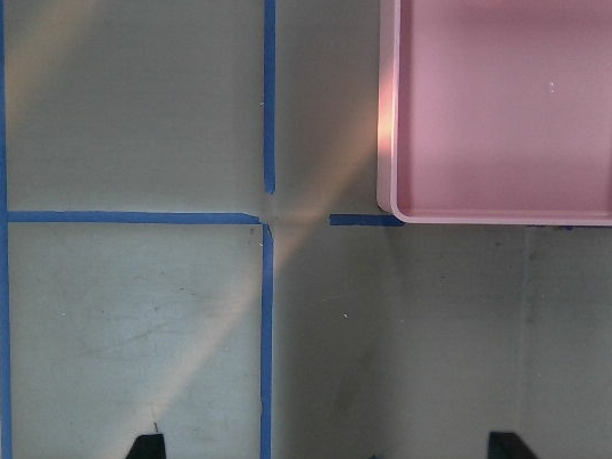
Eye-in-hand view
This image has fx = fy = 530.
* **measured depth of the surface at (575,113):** 49 cm
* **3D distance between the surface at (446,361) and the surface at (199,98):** 34 cm
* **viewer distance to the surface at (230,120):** 48 cm
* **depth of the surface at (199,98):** 48 cm
